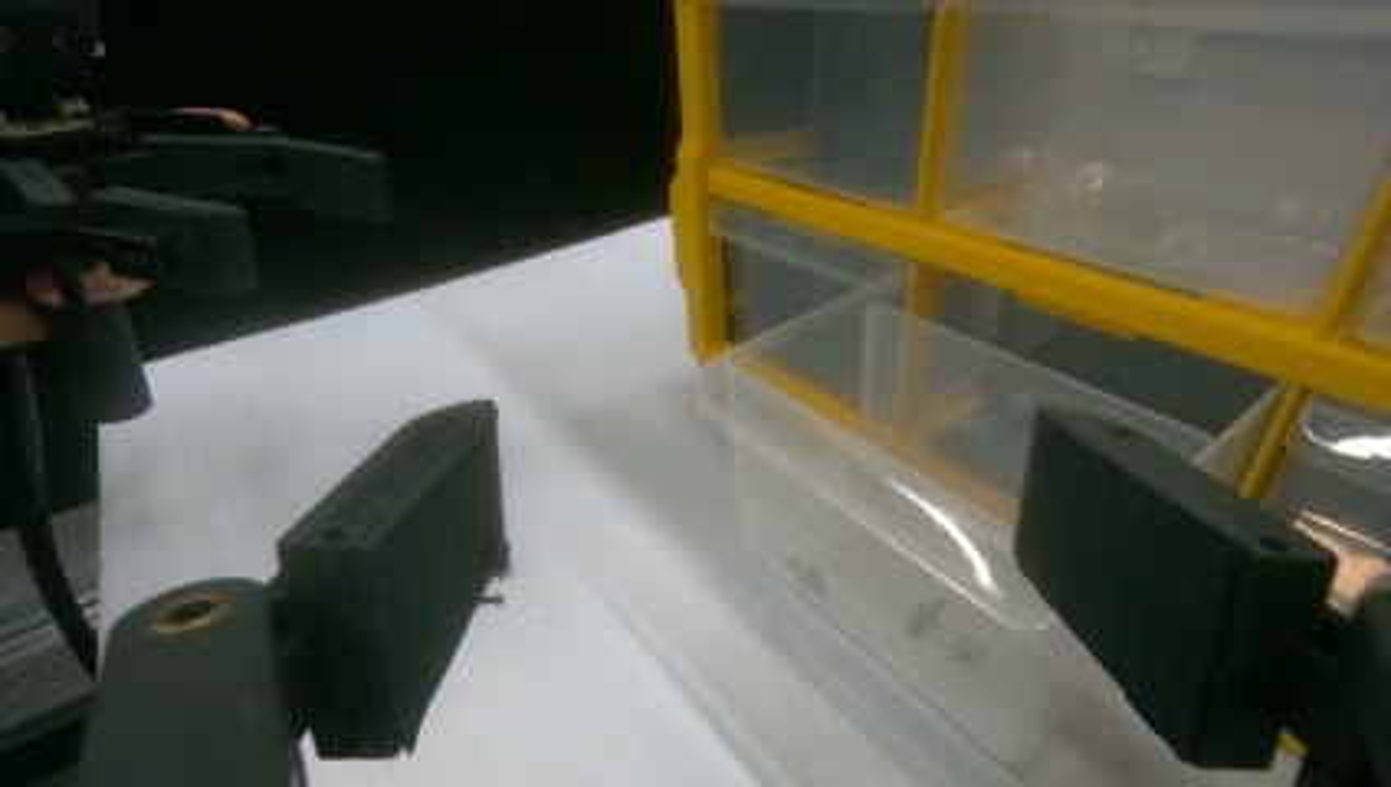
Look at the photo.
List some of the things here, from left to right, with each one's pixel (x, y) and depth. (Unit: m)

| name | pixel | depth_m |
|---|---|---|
| clear plastic drawer | [828, 96] | 0.277 |
| yellow drawer cabinet | [907, 227] | 0.260 |
| clear plastic drawer | [1235, 152] | 0.179 |
| clear plastic drawer | [1238, 454] | 0.179 |

